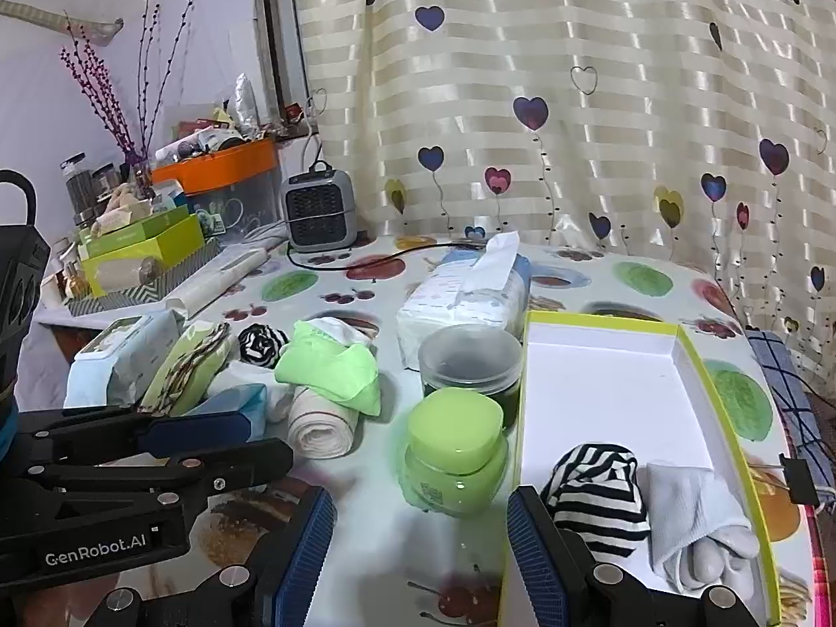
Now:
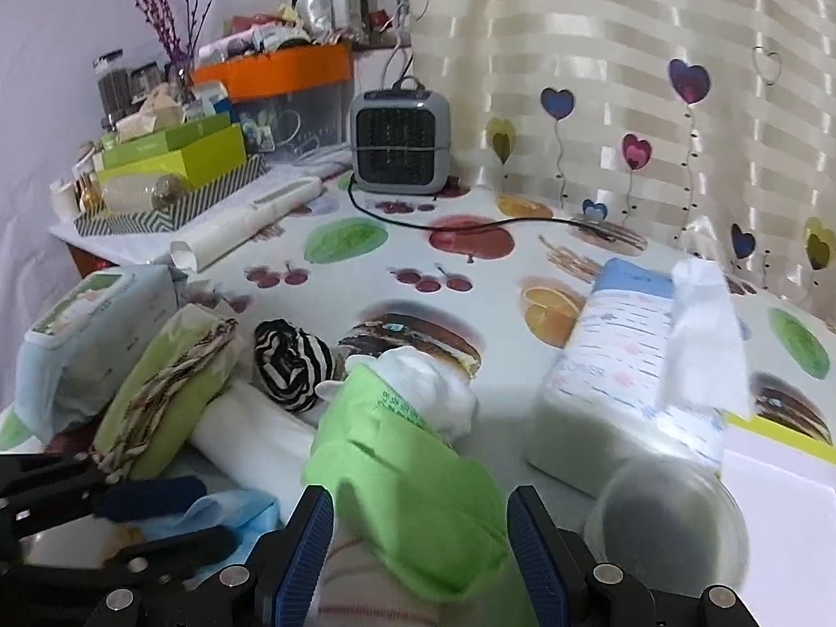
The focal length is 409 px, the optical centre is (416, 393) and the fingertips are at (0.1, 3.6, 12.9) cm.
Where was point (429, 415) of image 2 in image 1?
[338, 337]
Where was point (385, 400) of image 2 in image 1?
[314, 332]
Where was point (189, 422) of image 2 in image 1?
[205, 382]
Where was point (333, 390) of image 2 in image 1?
[287, 348]
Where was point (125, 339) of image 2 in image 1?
[150, 355]
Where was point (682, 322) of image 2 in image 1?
[476, 265]
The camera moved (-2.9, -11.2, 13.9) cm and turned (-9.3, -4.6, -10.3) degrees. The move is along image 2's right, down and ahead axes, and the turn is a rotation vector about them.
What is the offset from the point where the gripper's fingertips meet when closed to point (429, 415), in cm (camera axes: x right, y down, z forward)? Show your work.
Same point in image 1: (338, 337)
Lens distortion: small
Corrected for the turn = (338, 337) rotated by (9.3, 4.6, 10.3) degrees = (387, 258)
Parallax in y = 258 - 415 = -157 px
Pixels from centre = 258 - 393 = -135 px
Depth = (focal length * move down - pixels from centre * move ahead) / parallax = (409 * (-11.2) - (-135) * 13.9) / (-157) = (-4580.8 - (-1876.5)) / (-157) = -2704.3 / (-157) = 17.2 cm
Right of the camera = (x - centre x) * depth / focal length = (429 - 416) * 17.2 / 409 = 0.5 cm
Down from the camera = (y - centre y) * depth / focal length = (415 - 393) * 17.2 / 409 = 0.9 cm
From the fingertips = (right, down, depth) - fingertips = (0.5, 0.9, 17.2) - (0.1, 3.6, 12.9) = (0.4, -2.7, 4.3) cm
Would the fingertips close on that exact spot? no
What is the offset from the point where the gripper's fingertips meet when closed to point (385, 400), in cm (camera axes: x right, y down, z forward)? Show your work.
Same point in image 1: (314, 332)
Lens distortion: small
Corrected for the turn = (314, 332) rotated by (9.3, 4.6, 10.3) degrees = (364, 249)
Parallax in y = 249 - 400 = -151 px
Pixels from centre = 249 - 393 = -144 px
Depth = (focal length * move down - pixels from centre * move ahead) / parallax = (409 * (-11.2) - (-144) * 13.9) / (-151) = (-4580.8 - (-2001.6)) / (-151) = -2579.2 / (-151) = 17.1 cm
Right of the camera = (x - centre x) * depth / focal length = (385 - 416) * 17.1 / 409 = -1.3 cm
Down from the camera = (y - centre y) * depth / focal length = (400 - 393) * 17.1 / 409 = 0.3 cm
From the fingertips = (right, down, depth) - fingertips = (-1.3, 0.3, 17.1) - (0.1, 3.6, 12.9) = (-1.4, -3.3, 4.2) cm
Would the fingertips close on that exact spot? no
